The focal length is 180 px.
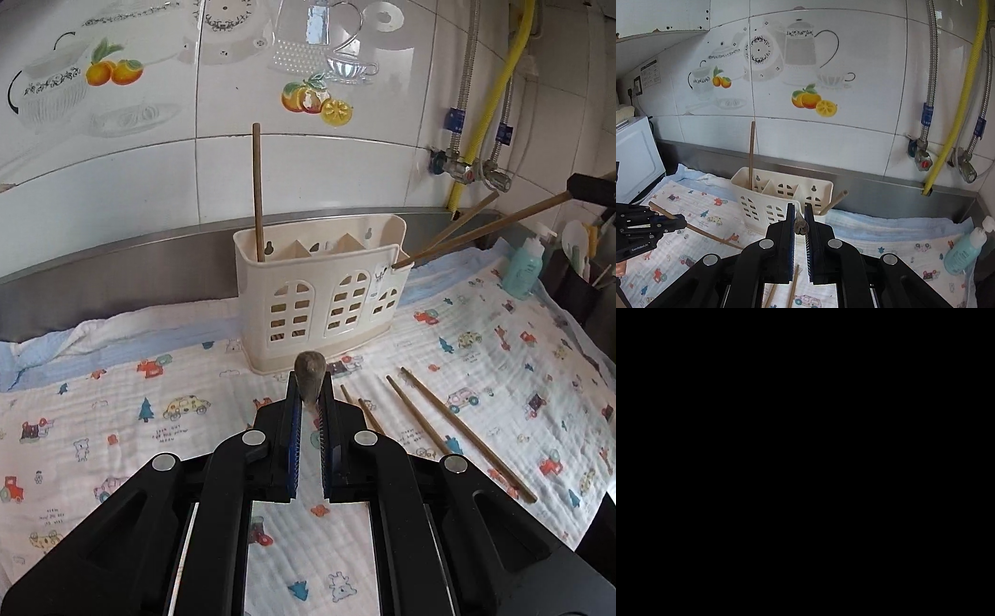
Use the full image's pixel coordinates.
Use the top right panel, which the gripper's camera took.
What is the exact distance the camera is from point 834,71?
0.33m

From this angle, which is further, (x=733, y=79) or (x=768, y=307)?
(x=733, y=79)

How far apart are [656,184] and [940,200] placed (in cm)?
93.1

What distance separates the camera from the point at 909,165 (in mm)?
374

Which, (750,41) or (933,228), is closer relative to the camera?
(750,41)

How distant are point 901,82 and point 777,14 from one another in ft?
0.94

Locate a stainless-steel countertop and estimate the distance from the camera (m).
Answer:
[900, 196], 0.388 m

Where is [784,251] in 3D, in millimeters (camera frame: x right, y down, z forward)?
(-9, 43, 72)

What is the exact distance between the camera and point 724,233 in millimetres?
373

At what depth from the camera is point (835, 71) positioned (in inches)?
12.96

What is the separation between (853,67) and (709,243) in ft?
1.63

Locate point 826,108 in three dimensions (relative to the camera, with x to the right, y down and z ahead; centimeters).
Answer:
(4.5, -9.6, 37.3)

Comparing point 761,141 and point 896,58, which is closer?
point 896,58

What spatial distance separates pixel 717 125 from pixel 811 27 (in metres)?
0.36

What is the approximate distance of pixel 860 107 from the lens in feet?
1.15

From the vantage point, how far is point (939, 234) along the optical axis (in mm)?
347

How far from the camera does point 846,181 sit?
1.350 feet

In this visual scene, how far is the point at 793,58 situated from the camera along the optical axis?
0.34m
